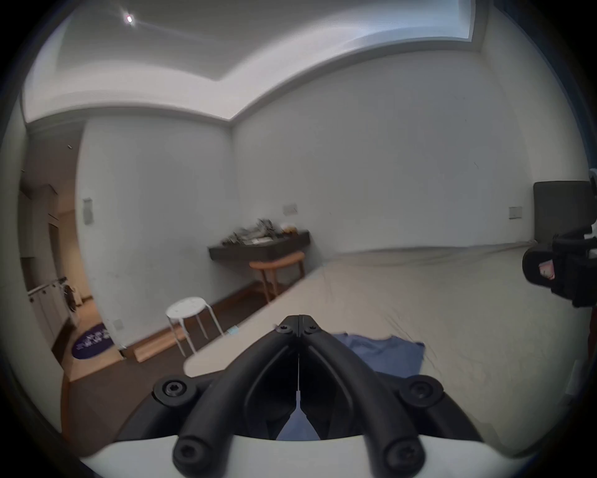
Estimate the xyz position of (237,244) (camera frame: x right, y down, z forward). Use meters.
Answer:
(-0.596, 0.046, 1.644)

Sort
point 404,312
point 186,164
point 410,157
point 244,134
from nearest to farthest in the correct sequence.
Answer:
point 404,312 → point 410,157 → point 186,164 → point 244,134

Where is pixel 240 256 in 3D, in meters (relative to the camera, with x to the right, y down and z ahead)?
(-0.522, 0.152, 1.525)

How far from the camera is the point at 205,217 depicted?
5.886 feet

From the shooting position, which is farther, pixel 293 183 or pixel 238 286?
pixel 238 286

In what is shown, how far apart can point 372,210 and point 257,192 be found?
1.328 metres

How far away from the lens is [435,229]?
3.761 ft

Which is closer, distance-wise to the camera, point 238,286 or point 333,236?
point 333,236

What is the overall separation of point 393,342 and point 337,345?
0.544 meters

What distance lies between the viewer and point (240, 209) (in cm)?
221.4

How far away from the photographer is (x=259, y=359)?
0.064 metres

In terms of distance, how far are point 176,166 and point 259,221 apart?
115.4 cm

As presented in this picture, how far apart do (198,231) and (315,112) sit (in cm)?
173.4

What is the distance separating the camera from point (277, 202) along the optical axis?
1.911 meters

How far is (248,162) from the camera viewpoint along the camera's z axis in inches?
79.07

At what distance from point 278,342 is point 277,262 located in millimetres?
1231

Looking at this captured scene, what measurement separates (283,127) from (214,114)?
100.1 centimetres

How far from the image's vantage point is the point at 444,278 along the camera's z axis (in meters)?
0.716

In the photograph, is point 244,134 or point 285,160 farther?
point 244,134

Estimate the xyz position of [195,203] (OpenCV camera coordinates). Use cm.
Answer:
(-112.7, -40.0, 170.2)

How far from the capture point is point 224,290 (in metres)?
1.943

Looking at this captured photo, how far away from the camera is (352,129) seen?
1.326 metres

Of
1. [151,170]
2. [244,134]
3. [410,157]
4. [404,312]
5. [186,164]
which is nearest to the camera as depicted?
[404,312]
